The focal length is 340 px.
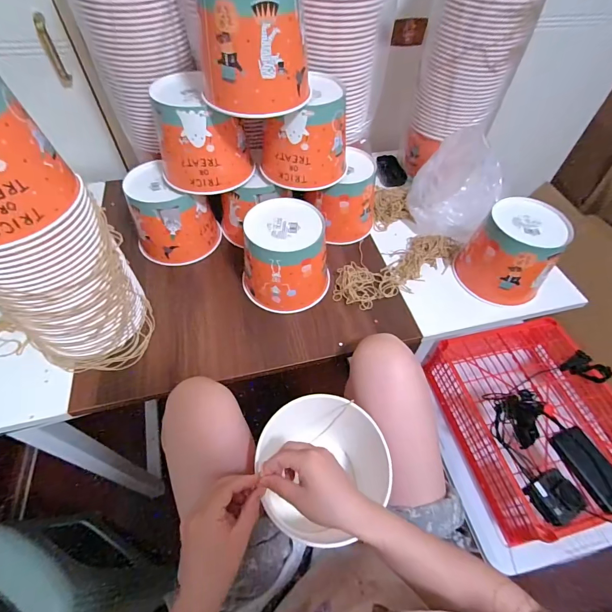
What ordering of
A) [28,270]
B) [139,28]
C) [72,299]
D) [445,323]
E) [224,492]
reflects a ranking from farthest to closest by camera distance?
[445,323], [139,28], [72,299], [28,270], [224,492]

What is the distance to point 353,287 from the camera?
2.094 feet

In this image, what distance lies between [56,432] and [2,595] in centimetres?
27.9

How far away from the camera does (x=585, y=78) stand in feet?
3.417

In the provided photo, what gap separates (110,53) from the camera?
1.795 feet

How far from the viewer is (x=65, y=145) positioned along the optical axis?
0.911 m

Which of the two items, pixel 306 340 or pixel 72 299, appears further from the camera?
pixel 306 340

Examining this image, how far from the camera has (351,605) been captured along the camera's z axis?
37.8 centimetres

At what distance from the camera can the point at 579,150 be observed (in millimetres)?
1386

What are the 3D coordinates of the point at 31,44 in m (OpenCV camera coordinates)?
(-0.617, -0.587, 0.774)

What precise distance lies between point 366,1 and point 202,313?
1.899ft

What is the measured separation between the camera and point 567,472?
738mm

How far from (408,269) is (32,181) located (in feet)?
1.885

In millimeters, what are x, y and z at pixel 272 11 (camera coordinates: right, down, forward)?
(-40, -347, 401)

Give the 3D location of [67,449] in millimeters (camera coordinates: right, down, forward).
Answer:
(-458, 275, 671)

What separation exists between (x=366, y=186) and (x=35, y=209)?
502 millimetres

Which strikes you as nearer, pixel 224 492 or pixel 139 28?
pixel 224 492

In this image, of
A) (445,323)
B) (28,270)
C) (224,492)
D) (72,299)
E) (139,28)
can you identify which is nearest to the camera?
(224,492)

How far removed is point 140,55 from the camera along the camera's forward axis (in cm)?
54.2

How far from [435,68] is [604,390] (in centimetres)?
84.1

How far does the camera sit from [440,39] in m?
0.621

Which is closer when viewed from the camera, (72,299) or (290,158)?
(72,299)

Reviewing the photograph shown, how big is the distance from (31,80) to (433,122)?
3.026 feet
